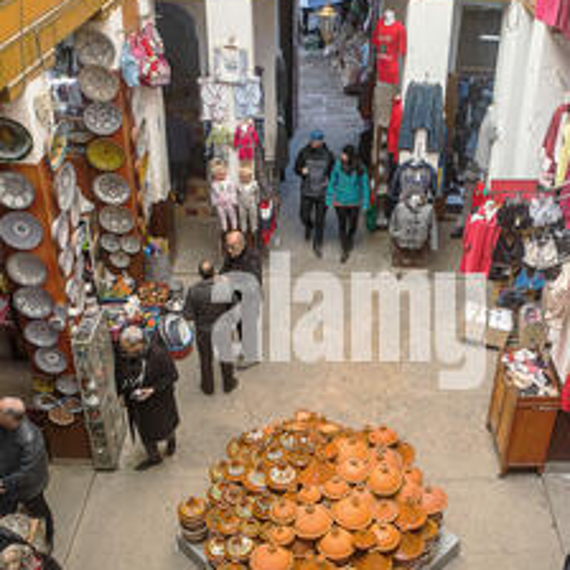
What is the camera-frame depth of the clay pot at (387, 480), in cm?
597.3
